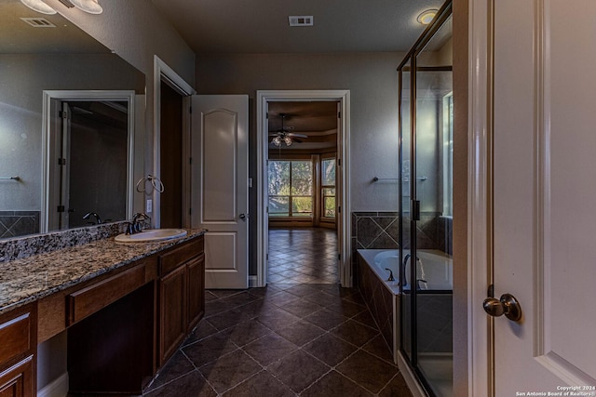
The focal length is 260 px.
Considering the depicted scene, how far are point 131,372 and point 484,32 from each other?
7.55 feet

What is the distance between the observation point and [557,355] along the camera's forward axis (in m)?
0.60

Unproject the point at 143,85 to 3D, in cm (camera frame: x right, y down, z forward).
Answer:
(-131, -96, 224)

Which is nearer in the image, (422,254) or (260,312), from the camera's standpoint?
(422,254)

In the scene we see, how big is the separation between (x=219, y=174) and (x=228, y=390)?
2206 mm

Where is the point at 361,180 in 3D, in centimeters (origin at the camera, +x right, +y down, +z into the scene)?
(80, -22, 332)

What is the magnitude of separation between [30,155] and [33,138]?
91mm

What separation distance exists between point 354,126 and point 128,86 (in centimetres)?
238

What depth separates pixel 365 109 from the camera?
3.31 m

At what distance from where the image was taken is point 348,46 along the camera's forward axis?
3145mm

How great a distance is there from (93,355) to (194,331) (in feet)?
2.66

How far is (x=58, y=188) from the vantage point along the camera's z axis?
1542mm

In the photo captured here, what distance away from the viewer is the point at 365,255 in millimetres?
3086

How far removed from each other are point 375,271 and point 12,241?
2.44 meters

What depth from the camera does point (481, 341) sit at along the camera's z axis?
82 cm

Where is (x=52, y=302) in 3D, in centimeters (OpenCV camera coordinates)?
(-90, 38, 97)

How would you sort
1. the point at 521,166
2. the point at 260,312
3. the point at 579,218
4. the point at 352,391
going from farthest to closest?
the point at 260,312
the point at 352,391
the point at 521,166
the point at 579,218

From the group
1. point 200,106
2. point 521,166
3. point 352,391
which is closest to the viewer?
point 521,166

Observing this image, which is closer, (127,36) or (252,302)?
(127,36)

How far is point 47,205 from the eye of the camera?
4.86 ft

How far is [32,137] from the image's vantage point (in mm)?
1384

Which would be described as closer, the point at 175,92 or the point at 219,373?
the point at 219,373

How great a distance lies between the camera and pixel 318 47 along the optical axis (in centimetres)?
317
